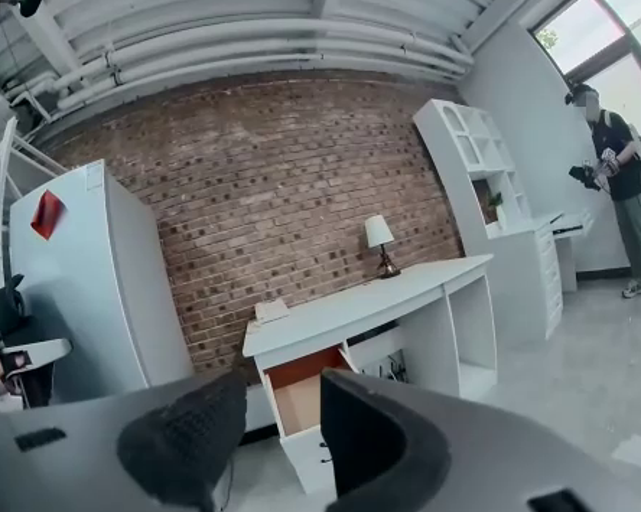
What's the z-distance of the open drawer at 306,390 from the camera? Round it.
72 centimeters.
Pixel 378,251 from pixel 212,68, distance? Round it.
174 centimeters.
Find which of pixel 378,251 and pixel 417,160 lies farther from the camera.
Pixel 417,160.
Depth-wise, pixel 156,195 or pixel 394,253: which comes first?
Pixel 156,195.
What's the distance between pixel 156,195 and pixel 417,160? Round it.
195 centimeters.
